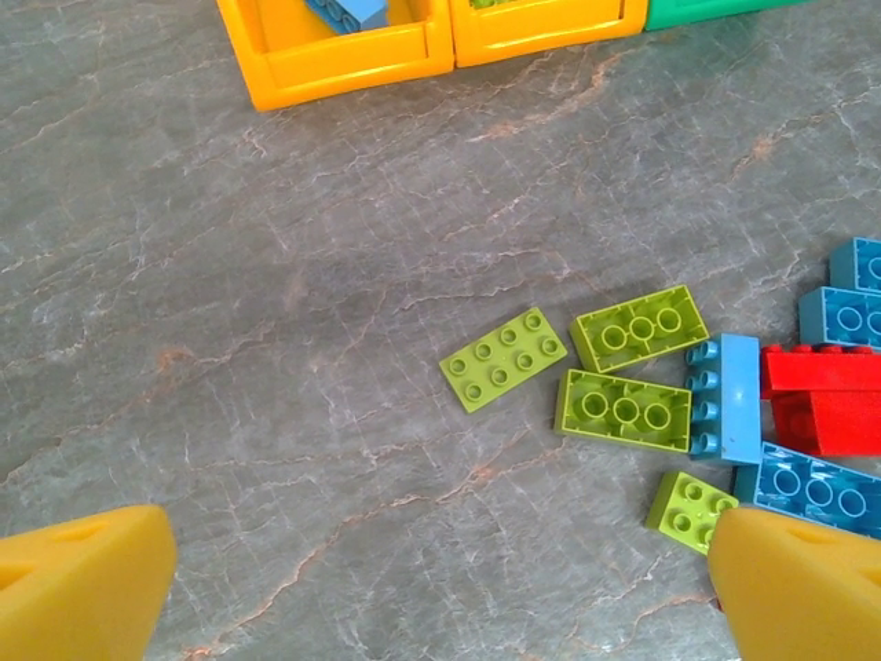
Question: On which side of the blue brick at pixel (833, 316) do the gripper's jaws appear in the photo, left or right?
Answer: left

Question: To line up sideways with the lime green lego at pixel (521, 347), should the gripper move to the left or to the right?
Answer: right

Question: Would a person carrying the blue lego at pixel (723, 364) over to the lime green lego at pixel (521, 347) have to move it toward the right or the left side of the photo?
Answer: left

